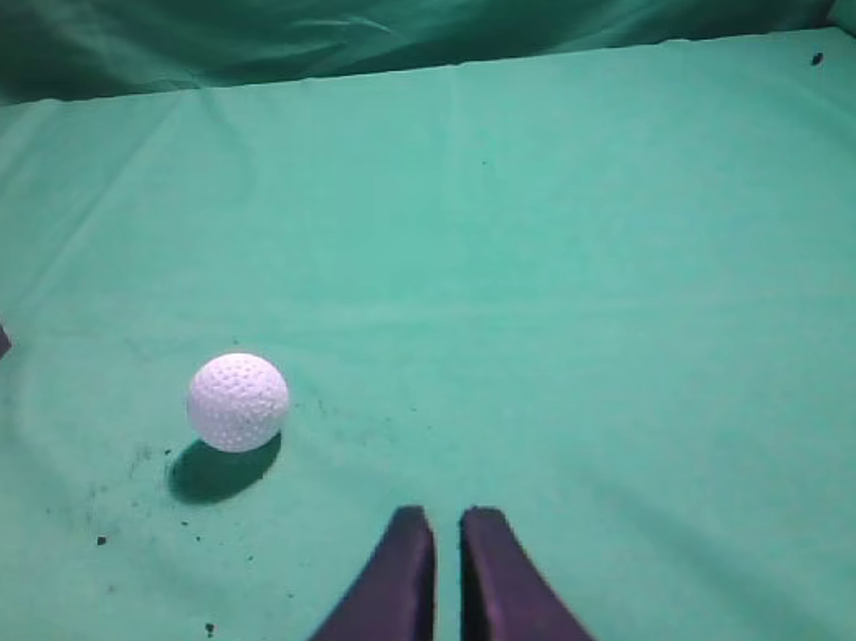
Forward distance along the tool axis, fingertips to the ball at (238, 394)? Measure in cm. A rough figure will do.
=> 17 cm
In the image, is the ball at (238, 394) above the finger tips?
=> Yes
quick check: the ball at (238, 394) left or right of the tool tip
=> Left
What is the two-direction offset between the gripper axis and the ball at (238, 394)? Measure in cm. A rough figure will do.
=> Left by 7 cm and down by 7 cm
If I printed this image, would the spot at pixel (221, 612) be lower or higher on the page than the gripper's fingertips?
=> Lower
